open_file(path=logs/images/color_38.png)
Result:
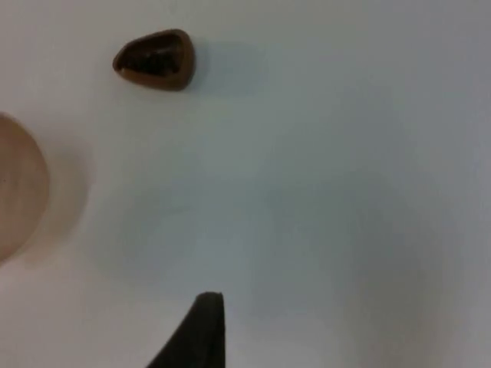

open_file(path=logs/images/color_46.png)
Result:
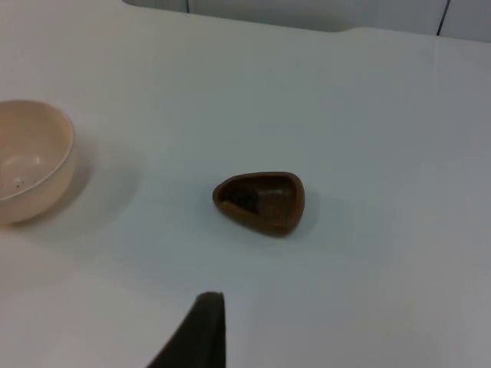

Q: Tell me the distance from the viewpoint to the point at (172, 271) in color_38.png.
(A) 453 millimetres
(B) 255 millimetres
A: A
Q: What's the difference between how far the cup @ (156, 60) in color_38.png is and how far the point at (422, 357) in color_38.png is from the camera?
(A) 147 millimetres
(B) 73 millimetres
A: A
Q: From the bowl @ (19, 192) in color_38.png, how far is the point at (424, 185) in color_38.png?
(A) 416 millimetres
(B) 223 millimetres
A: A
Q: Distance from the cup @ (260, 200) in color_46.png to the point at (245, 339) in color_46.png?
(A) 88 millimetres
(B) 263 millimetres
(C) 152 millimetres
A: C
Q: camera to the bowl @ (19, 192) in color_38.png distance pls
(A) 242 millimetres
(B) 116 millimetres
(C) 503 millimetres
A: C
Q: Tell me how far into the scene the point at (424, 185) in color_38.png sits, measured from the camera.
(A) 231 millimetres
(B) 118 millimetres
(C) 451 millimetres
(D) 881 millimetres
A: C
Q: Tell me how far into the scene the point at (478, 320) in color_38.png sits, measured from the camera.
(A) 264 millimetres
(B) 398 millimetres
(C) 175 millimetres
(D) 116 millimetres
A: B
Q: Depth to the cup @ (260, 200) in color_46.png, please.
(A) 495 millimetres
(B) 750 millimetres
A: A
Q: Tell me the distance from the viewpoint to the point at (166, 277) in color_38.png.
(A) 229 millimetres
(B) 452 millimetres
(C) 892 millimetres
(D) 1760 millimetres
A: B
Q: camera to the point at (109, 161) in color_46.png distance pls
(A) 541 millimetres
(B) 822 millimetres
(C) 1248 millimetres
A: A
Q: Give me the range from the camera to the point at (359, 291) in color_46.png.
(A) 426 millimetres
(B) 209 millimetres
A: A
